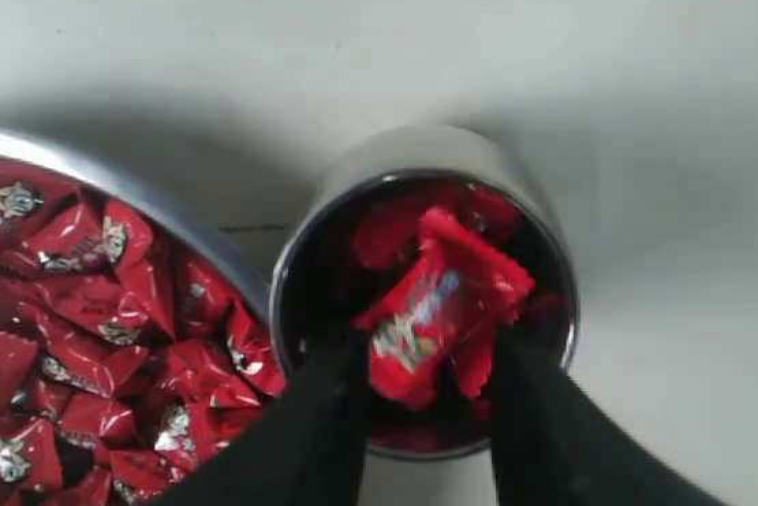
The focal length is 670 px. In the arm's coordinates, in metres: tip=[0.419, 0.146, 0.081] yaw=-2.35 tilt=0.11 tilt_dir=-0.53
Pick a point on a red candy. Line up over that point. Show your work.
Red candy: pixel (29, 454)
Where the gripper would land: (433, 317)
Gap right in the image ≈ -0.129 m
Gap up in the image ≈ -0.077 m
Image right, in the arm's axes = (cos(yaw), sin(yaw)) = (cos(-2.35), sin(-2.35)) = (-0.703, -0.711)
Image up, in the arm's axes = (-sin(yaw), cos(yaw)) = (0.711, -0.703)
Move = gap right × image right + gap up × image up = -0.129 × (-0.703, -0.711) + (-0.077) × (0.711, -0.703) = (0.036, 0.146) m
New position = tip + move = (0.419, 0.146) + (0.036, 0.146) = (0.455, 0.292) m
Distance to move = √(0.036² + 0.146²) = 0.150 m
Lined up before the move (within 0.02 m)? 0.150 ≥ 0.02, so no
